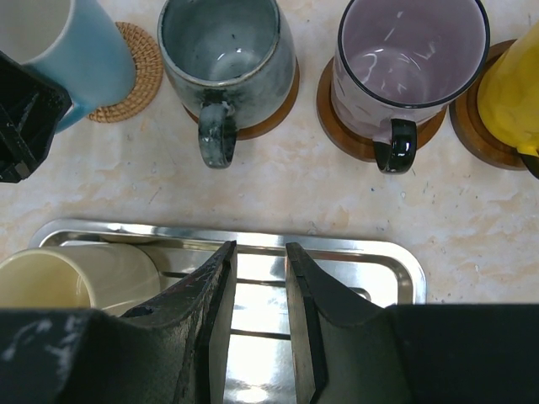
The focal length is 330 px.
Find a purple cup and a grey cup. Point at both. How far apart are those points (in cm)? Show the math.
Purple cup: at (408, 55), depth: about 26.7 cm
Grey cup: at (229, 55), depth: about 28.7 cm
Offset across the image: about 14.9 cm
Depth offset = 28.7 - 26.7 = 2.0 cm
Distance = sqrt(offset across the image^2 + depth offset^2) = sqrt(14.9^2 + 2.0^2) = 15.0 cm
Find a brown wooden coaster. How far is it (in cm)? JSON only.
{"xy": [476, 138], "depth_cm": 26.9}
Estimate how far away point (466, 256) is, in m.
0.27
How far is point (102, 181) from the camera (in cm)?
30.5
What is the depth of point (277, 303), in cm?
28.2
